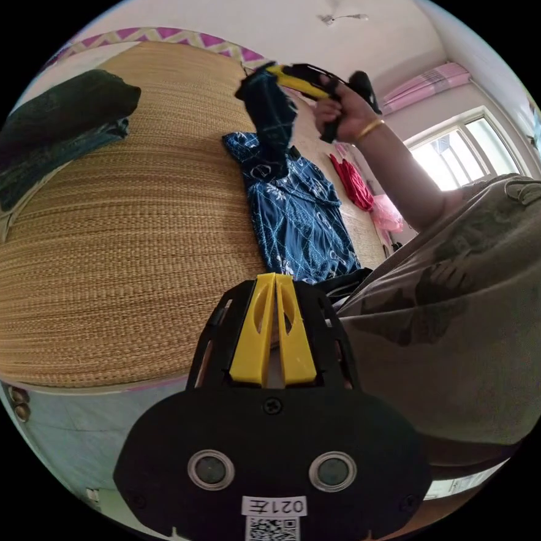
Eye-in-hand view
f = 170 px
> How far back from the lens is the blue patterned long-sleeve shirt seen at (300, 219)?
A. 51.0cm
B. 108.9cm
A
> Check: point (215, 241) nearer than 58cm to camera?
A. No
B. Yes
B
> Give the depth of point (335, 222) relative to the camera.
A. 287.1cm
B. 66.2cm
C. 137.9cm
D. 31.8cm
B
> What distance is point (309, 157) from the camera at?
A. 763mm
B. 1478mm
A
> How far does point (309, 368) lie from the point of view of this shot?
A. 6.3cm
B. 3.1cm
A
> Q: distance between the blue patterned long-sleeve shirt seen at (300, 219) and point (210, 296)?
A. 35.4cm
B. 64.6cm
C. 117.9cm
A
